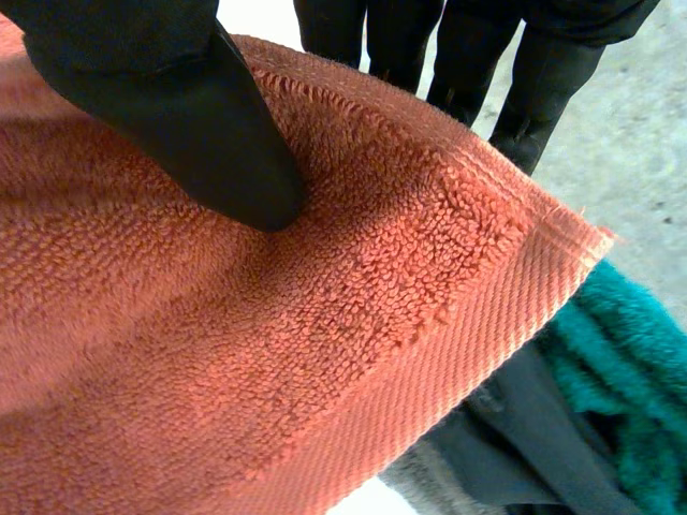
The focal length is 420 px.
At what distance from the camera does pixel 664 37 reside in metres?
0.448

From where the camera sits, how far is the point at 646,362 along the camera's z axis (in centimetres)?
16.4

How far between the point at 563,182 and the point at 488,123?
0.121 m

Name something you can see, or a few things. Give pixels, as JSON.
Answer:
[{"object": "towel", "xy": [269, 343]}]

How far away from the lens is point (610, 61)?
0.472 m

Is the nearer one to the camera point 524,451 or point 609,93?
point 524,451

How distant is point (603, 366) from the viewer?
0.572ft

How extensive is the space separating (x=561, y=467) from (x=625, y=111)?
0.471 metres

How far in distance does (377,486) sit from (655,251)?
51.0 cm

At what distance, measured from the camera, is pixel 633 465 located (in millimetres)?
200

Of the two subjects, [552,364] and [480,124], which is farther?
[480,124]

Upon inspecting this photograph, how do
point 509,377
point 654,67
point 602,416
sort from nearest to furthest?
point 509,377
point 602,416
point 654,67

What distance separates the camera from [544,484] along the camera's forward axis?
0.174m

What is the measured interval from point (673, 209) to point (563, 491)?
19.04 inches

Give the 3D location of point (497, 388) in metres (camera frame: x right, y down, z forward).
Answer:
(0.062, 0.053, 0.166)

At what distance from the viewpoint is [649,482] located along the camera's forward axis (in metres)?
0.193

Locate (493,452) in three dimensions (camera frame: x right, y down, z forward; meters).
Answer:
(0.066, 0.085, 0.180)

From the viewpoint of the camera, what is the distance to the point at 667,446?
0.187m
